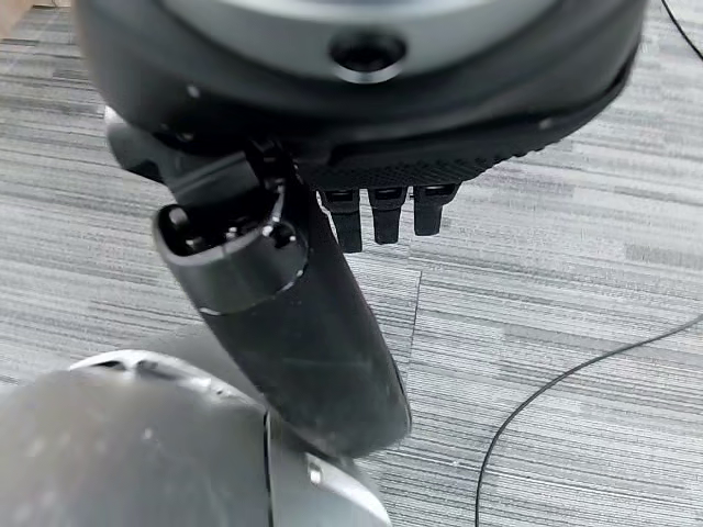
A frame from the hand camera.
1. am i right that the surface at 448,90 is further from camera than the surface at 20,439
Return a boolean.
false
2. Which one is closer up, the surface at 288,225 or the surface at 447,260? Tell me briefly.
Looks like the surface at 288,225.
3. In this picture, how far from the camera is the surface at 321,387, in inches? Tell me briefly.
3.8 in.
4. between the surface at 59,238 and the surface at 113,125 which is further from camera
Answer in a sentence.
It would be the surface at 59,238.
